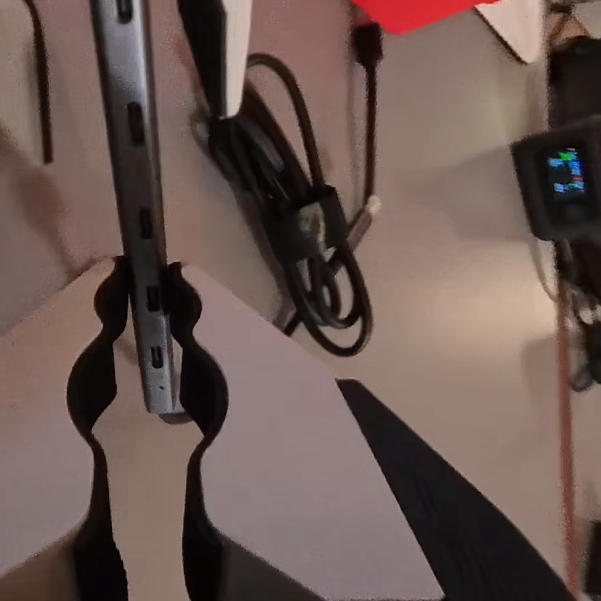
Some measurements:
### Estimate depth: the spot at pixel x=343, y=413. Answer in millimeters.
Depth: 93 mm.

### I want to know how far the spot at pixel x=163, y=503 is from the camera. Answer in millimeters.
211 mm.

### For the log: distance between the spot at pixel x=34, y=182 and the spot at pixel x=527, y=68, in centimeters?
44.3 cm

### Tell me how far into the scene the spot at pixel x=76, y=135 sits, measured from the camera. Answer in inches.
The depth is 7.9 in.

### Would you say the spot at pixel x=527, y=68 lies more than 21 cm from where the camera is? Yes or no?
yes

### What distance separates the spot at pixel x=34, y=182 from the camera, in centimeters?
It's 18.6 cm away.

